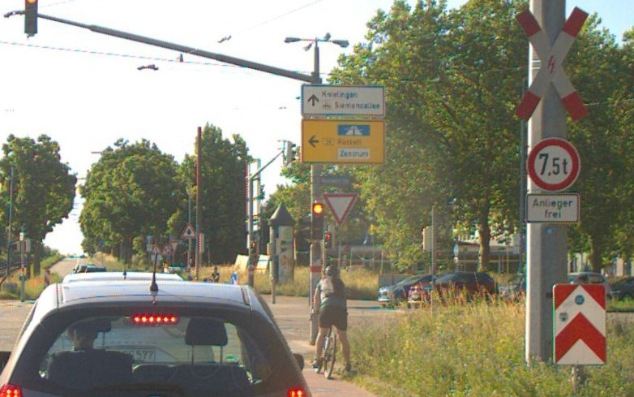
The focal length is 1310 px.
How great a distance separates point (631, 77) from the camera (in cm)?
8239

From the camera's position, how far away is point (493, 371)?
1429 centimetres

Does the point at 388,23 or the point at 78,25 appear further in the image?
the point at 388,23

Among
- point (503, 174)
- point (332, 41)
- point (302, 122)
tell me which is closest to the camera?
point (302, 122)

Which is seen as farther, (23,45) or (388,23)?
(388,23)

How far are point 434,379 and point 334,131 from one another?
1519cm

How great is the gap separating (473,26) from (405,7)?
14.5 feet

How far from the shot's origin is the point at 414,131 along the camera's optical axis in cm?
7669

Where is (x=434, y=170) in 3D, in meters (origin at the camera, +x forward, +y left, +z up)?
(76.88, -6.72, 1.50)

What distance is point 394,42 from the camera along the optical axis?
7754 centimetres

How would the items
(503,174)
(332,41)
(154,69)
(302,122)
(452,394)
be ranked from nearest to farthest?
(452,394) < (154,69) < (302,122) < (332,41) < (503,174)

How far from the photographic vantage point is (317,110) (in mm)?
30362

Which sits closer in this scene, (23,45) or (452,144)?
(23,45)

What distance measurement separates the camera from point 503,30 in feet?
254

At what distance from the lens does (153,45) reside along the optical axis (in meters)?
28.2

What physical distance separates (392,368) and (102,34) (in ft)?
38.3

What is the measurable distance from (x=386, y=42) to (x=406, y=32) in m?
1.66

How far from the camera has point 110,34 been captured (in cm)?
2770

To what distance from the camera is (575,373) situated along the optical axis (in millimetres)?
16270

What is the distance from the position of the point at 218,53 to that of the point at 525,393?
17.1m

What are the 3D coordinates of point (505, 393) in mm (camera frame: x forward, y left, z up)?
(13720, -1935, -1915)

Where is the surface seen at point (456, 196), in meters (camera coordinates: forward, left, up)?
(75.92, -7.87, 0.12)

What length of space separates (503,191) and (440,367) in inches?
2338
